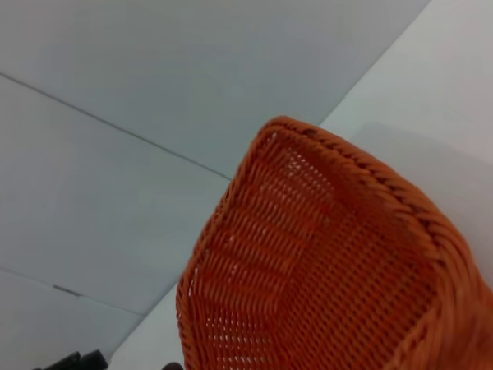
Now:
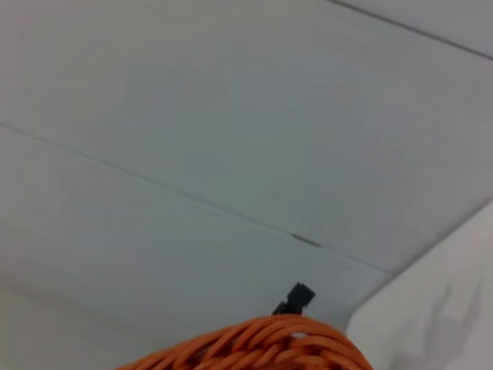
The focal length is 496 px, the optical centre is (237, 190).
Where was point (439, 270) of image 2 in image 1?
[169, 308]
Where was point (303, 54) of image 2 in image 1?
[59, 146]
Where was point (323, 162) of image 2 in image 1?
[79, 225]
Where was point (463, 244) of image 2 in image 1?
hidden
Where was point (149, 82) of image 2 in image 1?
out of view
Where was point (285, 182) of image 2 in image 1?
[47, 241]
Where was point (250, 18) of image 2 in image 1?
[15, 116]
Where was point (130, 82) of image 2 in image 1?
out of view
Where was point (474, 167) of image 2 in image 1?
[188, 231]
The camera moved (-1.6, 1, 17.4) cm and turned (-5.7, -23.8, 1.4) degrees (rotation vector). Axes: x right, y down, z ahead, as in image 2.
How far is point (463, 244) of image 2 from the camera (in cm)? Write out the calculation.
In image 1: hidden, so can't triangulate
Estimated depth ≈ 56.8 cm
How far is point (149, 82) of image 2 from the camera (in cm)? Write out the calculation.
In image 1: out of view, so can't triangulate
Estimated depth ≈ 52.2 cm
